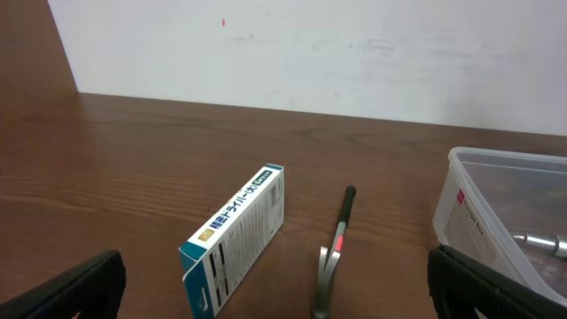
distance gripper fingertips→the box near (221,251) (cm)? about 14.5 cm
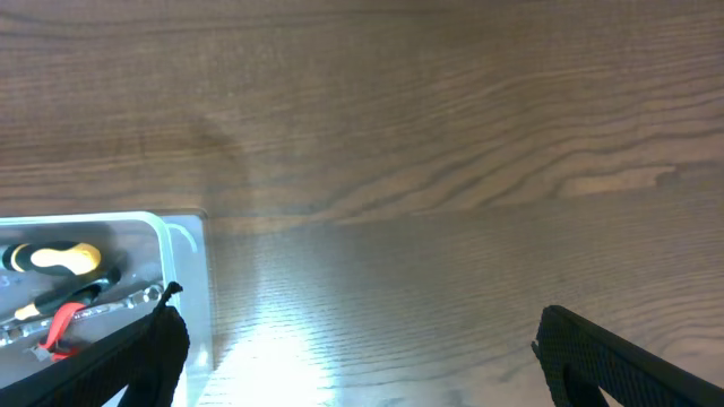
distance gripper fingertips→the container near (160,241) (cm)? about 31.7 cm
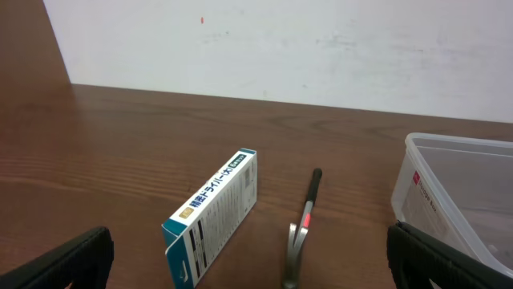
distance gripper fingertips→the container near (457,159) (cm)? about 31.2 cm
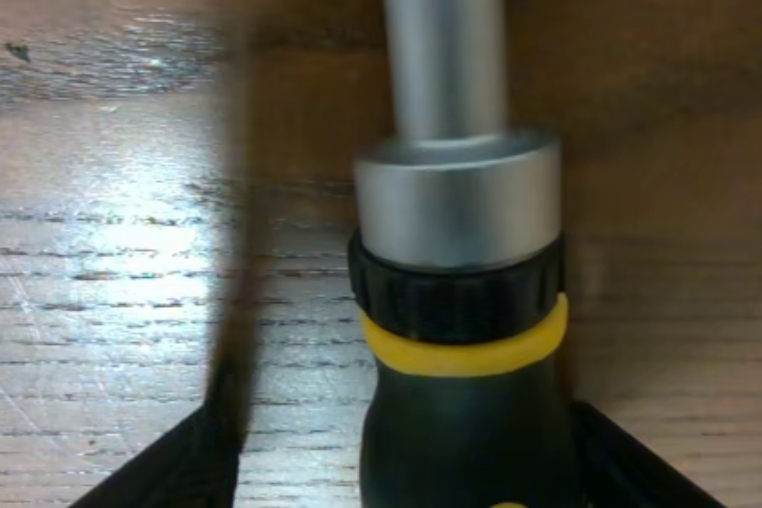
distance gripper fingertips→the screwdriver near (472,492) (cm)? about 3.1 cm
